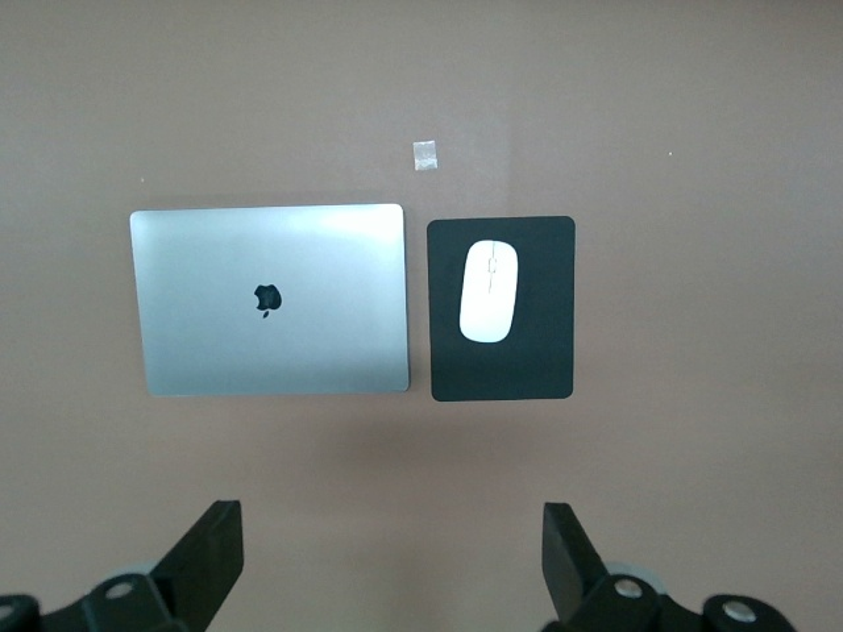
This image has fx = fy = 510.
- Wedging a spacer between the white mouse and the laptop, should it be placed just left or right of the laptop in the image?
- Right
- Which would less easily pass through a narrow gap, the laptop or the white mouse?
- The laptop
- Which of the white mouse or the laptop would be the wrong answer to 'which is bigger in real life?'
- The white mouse
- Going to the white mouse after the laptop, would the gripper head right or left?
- Right
